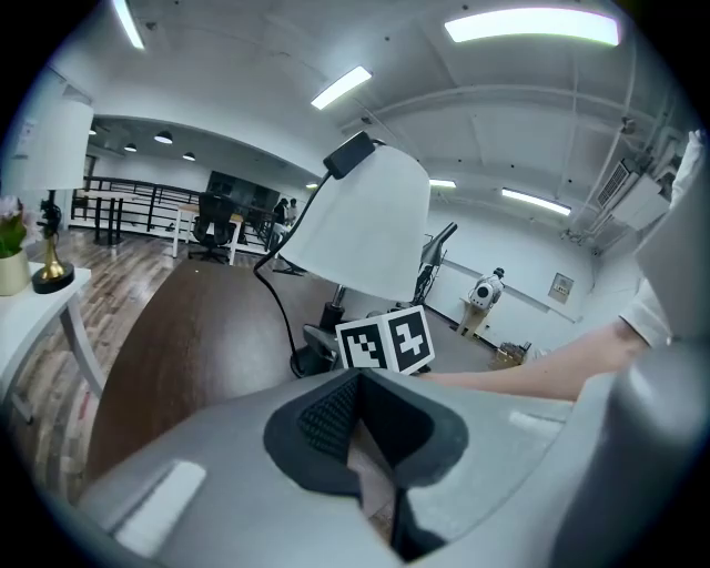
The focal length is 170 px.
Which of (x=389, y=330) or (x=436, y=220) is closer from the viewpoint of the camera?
(x=389, y=330)

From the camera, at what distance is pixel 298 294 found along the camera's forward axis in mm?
578

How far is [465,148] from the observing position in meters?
2.118

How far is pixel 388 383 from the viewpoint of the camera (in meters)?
0.085

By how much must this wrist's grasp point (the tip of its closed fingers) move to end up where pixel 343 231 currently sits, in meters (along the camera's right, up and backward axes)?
(-0.022, 0.113, -0.068)

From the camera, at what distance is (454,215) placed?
3.713 metres

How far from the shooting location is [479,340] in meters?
3.261

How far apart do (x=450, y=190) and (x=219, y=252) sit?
4.939 metres

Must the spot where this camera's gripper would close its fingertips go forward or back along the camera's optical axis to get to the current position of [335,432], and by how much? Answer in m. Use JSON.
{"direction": "back", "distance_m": 0.036}

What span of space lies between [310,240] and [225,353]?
0.246 m

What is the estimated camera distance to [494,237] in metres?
3.090

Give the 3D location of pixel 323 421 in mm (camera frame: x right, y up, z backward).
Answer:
(-16, -66, -68)

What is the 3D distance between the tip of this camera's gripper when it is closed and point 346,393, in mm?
27

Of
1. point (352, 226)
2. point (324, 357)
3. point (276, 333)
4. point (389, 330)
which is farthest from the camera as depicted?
point (276, 333)

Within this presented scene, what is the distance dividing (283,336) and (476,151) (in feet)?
12.245

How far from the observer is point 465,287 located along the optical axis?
351.8 cm

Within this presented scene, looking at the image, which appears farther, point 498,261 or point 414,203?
point 498,261

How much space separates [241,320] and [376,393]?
1.196 ft

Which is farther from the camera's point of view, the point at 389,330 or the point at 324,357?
the point at 324,357

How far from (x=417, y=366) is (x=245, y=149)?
5.947m

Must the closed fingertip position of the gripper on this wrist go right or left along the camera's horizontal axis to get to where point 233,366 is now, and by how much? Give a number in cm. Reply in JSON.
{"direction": "left", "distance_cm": 20.7}

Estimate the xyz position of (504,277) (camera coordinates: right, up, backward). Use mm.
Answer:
(3221, 180, -2956)

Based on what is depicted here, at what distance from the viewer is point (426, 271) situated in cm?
381.8

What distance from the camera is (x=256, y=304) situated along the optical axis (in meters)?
0.413

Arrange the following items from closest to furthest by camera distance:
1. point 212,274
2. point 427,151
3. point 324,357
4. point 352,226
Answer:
point 352,226 → point 324,357 → point 212,274 → point 427,151

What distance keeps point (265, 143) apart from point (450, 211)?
175.47 inches

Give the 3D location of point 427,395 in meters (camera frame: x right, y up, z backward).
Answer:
(0.034, -0.053, -0.069)
